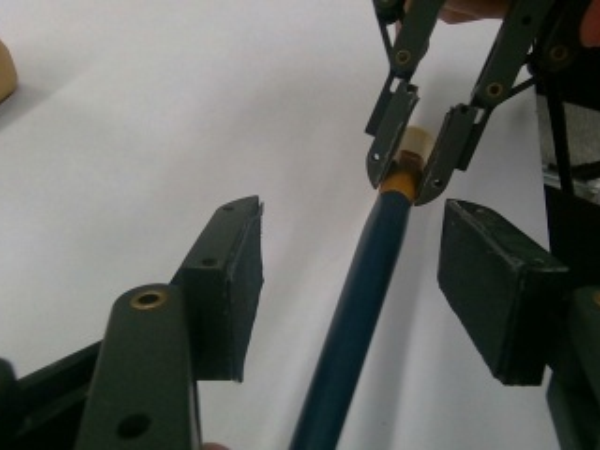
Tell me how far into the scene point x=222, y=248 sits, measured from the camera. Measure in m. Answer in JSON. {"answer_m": 0.082}
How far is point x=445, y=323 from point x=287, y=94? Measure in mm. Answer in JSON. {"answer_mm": 180}
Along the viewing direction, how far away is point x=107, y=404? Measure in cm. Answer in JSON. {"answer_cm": 5.1}
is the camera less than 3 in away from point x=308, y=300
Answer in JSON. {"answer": false}
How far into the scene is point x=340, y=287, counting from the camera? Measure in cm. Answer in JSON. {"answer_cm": 18.8}
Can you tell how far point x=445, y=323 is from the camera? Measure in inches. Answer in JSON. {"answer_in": 7.1}
